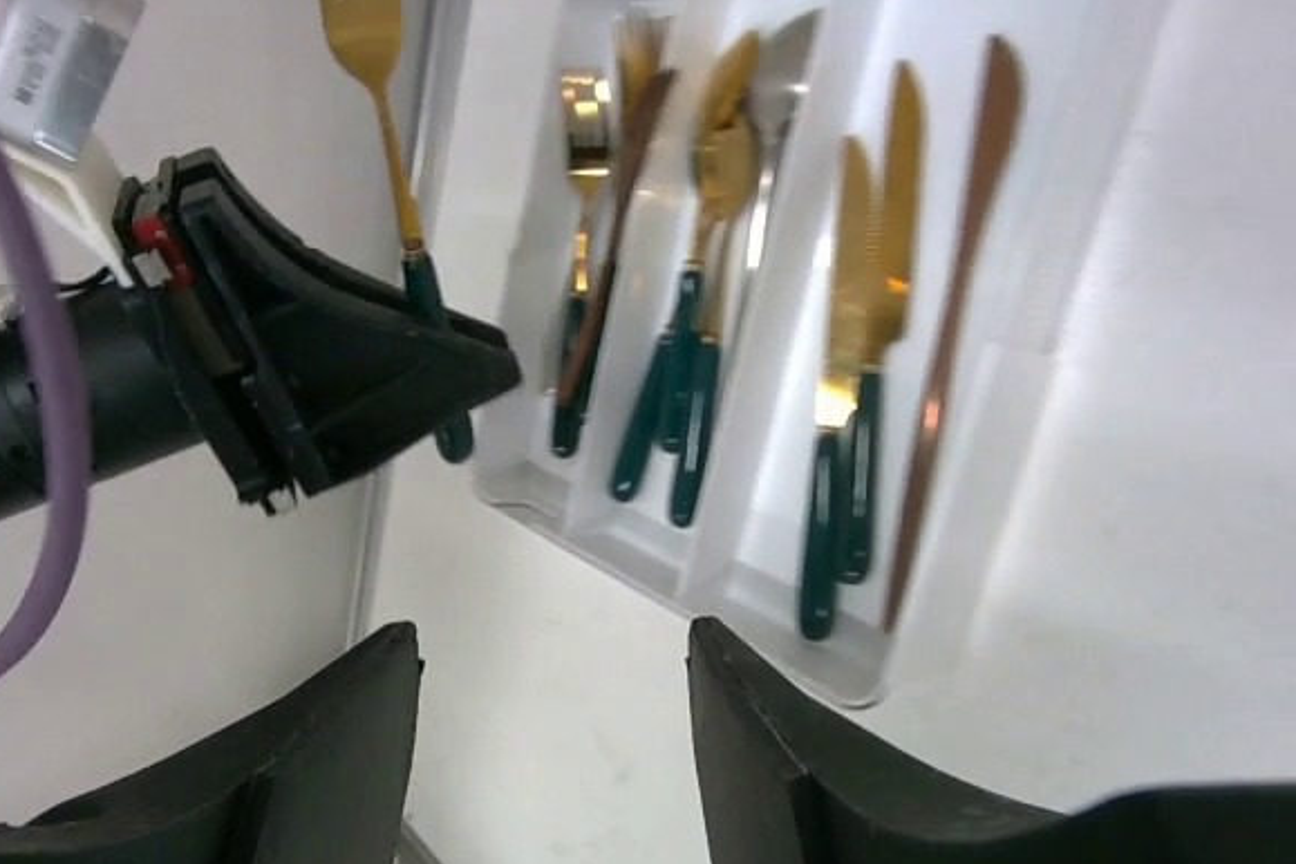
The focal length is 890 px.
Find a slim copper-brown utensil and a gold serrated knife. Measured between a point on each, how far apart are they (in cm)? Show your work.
Slim copper-brown utensil: at (999, 108), depth ≈ 29.9 cm
Gold serrated knife: at (900, 191), depth ≈ 32.7 cm
Difference in the image plane ≈ 3.0 cm
Depth difference = 32.7 - 29.9 = 2.8 cm
Total distance = √(difference in the image plane² + depth difference²) = √(3.0² + 2.8²) = 4.1 cm
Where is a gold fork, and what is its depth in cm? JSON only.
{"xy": [363, 19], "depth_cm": 27.0}
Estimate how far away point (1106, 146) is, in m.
0.275
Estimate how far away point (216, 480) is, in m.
0.693
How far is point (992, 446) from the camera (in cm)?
28.3
